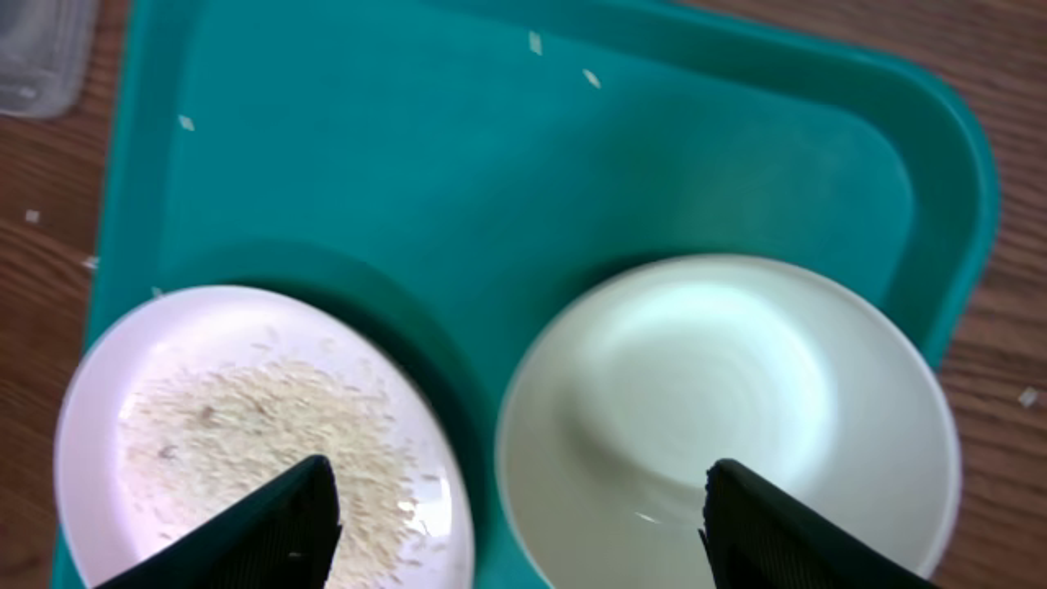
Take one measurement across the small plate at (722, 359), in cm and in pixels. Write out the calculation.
Physical size ≈ 11.4 cm
Opposite edges: (499, 424), (950, 419)
Size in pixels = √((950 − 499)² + (424 − 419)²) = 451 px
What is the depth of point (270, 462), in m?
0.22
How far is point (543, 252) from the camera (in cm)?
19.5
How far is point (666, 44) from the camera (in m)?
0.18
